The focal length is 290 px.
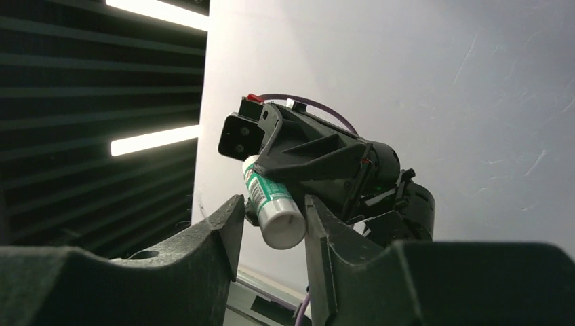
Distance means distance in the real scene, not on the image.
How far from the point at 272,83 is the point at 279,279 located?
57.6 centimetres

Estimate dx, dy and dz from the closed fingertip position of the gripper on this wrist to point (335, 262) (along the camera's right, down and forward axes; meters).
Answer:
(0.020, 0.007, -0.073)

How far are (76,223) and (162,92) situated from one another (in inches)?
45.33

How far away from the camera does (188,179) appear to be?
290.1cm

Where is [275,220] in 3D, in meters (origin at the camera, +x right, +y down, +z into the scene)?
(-0.005, 0.023, 0.124)

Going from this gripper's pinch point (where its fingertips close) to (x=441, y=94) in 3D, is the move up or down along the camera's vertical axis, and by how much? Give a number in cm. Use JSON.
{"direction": "up", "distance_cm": 16.3}

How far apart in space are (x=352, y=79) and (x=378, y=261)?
0.661 m

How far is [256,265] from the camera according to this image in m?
0.920

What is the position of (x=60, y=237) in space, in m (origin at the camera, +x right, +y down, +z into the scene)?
(-1.545, 0.484, 1.975)

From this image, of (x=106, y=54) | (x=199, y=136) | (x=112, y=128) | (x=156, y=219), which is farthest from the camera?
(x=156, y=219)

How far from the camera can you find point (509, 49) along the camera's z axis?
0.530m

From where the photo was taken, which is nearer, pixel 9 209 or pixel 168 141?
pixel 9 209

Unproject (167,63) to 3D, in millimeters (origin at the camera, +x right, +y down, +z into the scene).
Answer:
(-969, -820, 2342)

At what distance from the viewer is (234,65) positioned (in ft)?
2.521

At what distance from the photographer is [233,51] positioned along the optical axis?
75.9 cm

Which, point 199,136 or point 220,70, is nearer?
point 220,70

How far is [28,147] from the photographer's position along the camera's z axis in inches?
66.28

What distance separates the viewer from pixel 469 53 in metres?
0.555

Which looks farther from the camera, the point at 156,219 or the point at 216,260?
the point at 156,219

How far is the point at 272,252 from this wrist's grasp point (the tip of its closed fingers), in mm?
770

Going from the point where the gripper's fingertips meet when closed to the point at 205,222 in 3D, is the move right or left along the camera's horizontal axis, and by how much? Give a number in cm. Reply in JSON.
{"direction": "left", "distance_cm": 2.1}

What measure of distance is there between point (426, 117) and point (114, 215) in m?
2.410

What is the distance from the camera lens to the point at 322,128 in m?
0.216

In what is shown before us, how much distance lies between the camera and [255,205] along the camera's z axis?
0.139 metres

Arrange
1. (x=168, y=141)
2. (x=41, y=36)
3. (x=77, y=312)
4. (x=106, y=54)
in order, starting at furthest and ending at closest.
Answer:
(x=168, y=141) → (x=106, y=54) → (x=41, y=36) → (x=77, y=312)

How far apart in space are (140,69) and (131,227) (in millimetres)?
1285

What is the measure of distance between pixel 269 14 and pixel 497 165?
1.955 ft
